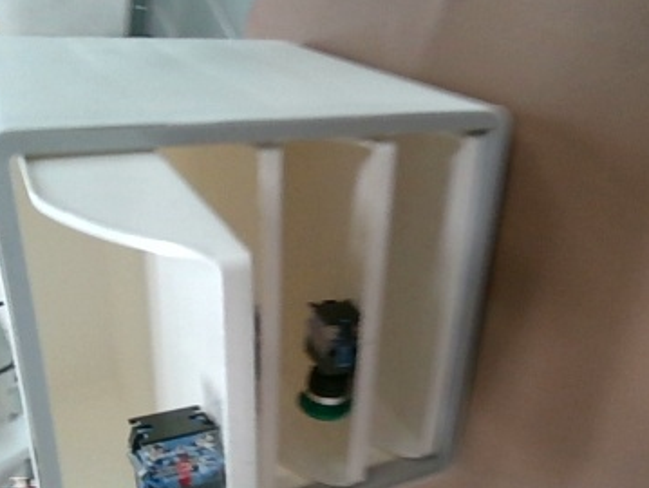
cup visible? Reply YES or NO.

NO

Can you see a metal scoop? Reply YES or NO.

NO

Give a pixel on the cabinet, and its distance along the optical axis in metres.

<235, 85>, 0.45m

